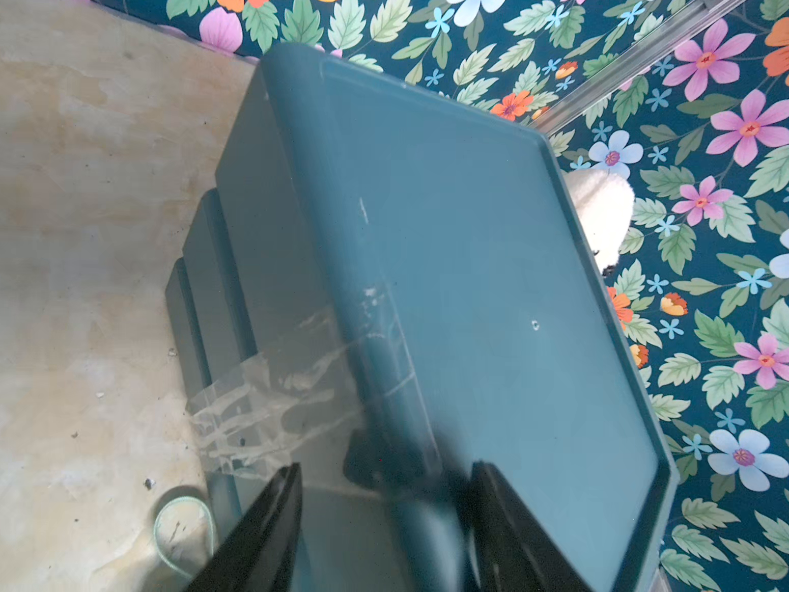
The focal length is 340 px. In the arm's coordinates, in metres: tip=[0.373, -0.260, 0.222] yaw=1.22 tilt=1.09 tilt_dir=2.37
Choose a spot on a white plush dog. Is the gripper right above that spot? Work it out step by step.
White plush dog: at (602, 195)
Spot straight below the gripper: (391, 482)
Gap right in the image ≈ 0.311 m
Gap up in the image ≈ 0.268 m
Image right, in the arm's axes = (cos(yaw), sin(yaw)) = (cos(1.22), sin(1.22)) = (0.344, 0.939)
Image up, in the arm's axes = (-sin(yaw), cos(yaw)) = (-0.939, 0.344)
Move = gap right × image right + gap up × image up = 0.311 × (0.344, 0.939) + 0.268 × (-0.939, 0.344) = (-0.145, 0.384) m
Goal = tip + move = (0.373, -0.260) + (-0.145, 0.384) = (0.228, 0.124) m
Length of the move = √((-0.145)² + 0.384²) = 0.410 m
Lined up (within 0.02 m)? 0.410 ≥ 0.02, so no
